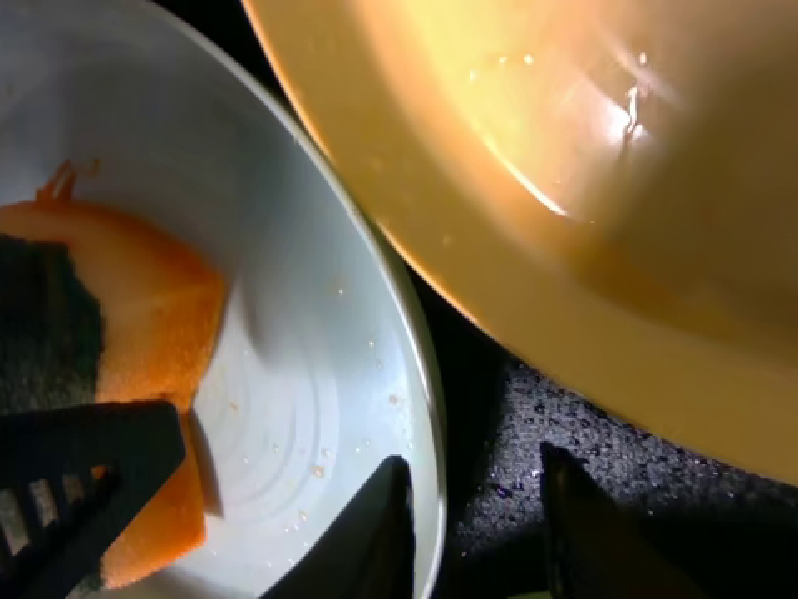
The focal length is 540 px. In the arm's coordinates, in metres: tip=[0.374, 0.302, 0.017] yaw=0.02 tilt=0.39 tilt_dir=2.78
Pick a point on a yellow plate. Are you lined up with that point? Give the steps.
Yellow plate: at (497, 110)
Where the gripper would land: (500, 432)
Gap right in the image ~ -0.002 m
Gap up in the image ~ 0.065 m
Image right, in the arm's axes = (cos(yaw), sin(yaw)) = (cos(0.02), sin(0.02)) = (1.000, 0.020)
Image up, in the arm's axes = (-sin(yaw), cos(yaw)) = (-0.020, 1.000)
Move = gap right * image right + gap up * image up = -0.002 * (1.000, 0.020) + 0.065 * (-0.020, 1.000) = (-0.003, 0.065) m
Goal = tip + move = (0.374, 0.302) + (-0.003, 0.065) = (0.371, 0.367) m
Distance to move = sqrt((-0.003)**2 + 0.065**2) = 0.065 m
Lined up (within 0.02 m)? 0.065 >= 0.02, so no
